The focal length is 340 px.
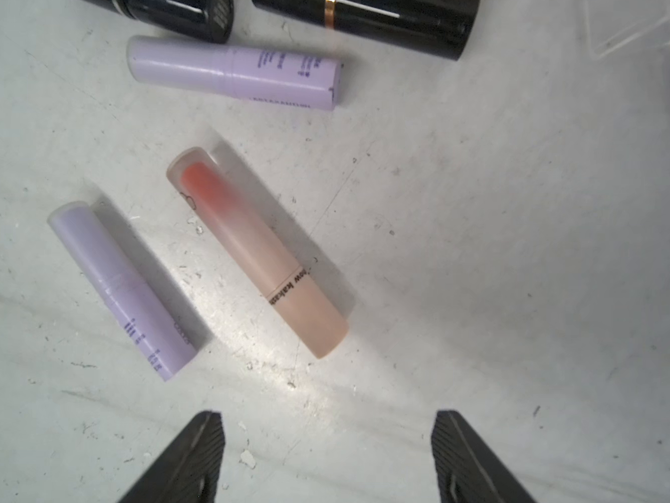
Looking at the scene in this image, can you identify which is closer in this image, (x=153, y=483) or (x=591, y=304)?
(x=153, y=483)

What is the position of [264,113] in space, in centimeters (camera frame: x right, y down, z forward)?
(-2.9, -5.3, 13.7)

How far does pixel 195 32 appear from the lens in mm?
123

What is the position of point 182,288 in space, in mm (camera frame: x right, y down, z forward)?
(-70, 15, 152)

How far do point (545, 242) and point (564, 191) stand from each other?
0.063 ft

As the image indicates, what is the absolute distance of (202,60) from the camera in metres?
0.126

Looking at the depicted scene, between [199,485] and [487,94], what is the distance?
148 mm

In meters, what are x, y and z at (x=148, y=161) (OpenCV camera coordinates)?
(-0.082, -0.037, 0.144)

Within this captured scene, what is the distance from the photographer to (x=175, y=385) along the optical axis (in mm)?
160

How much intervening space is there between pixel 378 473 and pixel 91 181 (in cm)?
17.9

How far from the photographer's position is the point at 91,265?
138mm

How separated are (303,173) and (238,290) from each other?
0.184ft

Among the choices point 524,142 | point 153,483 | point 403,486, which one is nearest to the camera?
point 153,483

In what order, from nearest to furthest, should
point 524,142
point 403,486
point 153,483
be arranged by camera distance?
point 153,483, point 524,142, point 403,486

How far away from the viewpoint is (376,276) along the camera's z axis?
0.143 meters

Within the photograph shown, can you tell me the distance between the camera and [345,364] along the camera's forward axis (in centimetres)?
15.0

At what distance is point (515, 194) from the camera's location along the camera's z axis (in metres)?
0.132

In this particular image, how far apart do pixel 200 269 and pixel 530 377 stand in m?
0.147

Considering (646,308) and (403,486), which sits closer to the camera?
(646,308)

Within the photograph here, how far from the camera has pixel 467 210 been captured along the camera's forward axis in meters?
0.135

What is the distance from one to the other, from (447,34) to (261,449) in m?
0.178

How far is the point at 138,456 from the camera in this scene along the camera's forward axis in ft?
0.550

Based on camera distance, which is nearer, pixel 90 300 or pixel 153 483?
pixel 153 483
